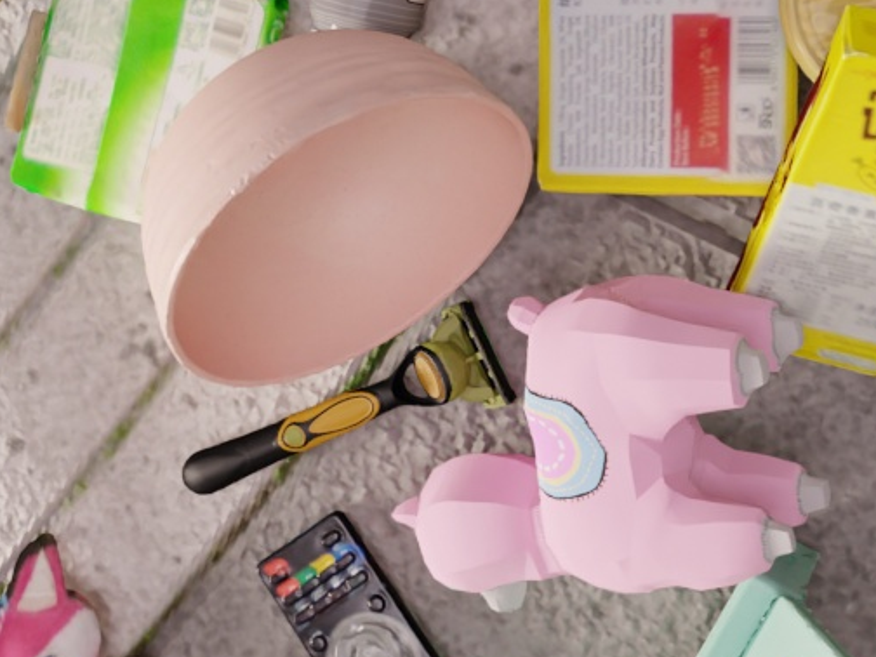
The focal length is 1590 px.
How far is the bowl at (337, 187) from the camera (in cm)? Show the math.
Endpoints: (140, 202), (524, 202)
Actual size ≈ 14.1 cm
Size in pixels = 524 - 140 = 384 px
Depth = focal length * actual size / size in pixels = 1590 * 14.1 / 384 = 58.4 cm
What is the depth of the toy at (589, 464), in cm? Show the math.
Endpoints: (395, 508), (825, 508)
Actual size ≈ 15.6 cm
Size in pixels = 825 - 395 = 430 px
Depth = focal length * actual size / size in pixels = 1590 * 15.6 / 430 = 57.7 cm
